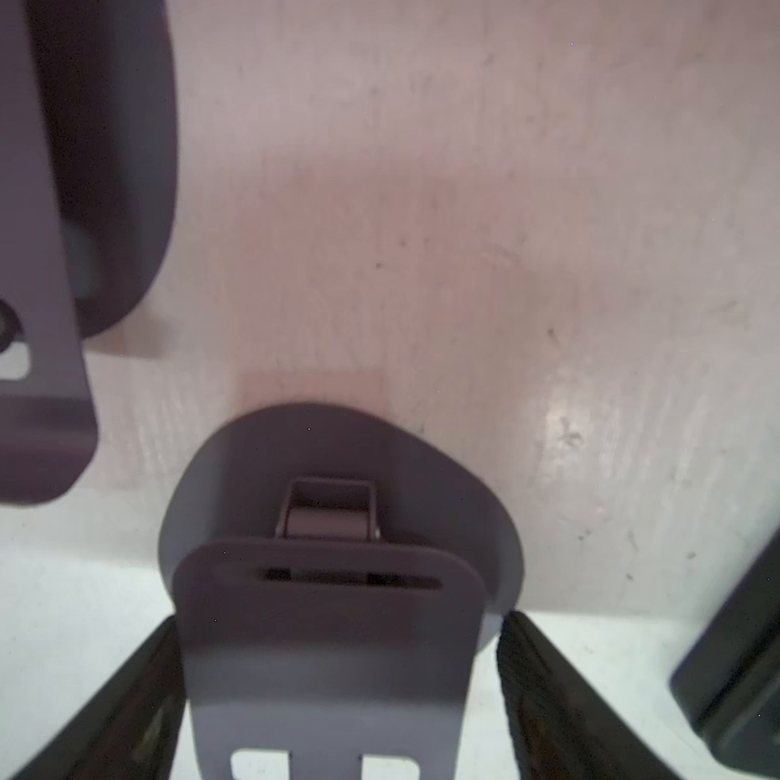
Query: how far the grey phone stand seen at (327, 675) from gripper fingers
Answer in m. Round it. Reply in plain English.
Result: The Euclidean distance from the gripper fingertips to the grey phone stand seen at (327, 675) is 0.01 m.
